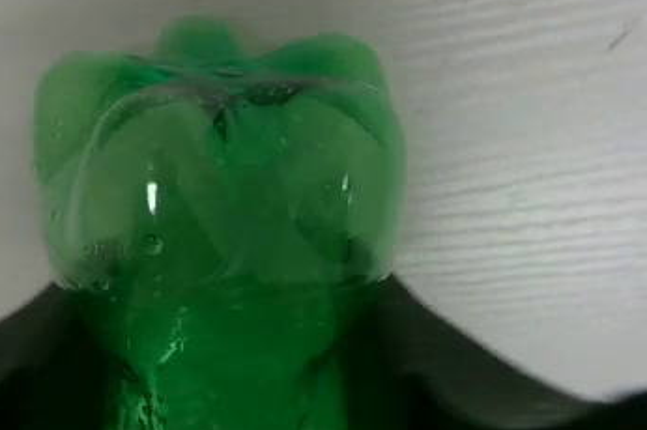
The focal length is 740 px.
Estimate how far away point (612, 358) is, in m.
0.164
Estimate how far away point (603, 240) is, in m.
0.154
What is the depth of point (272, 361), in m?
0.106
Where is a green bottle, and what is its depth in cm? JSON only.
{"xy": [221, 268], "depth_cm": 10.3}
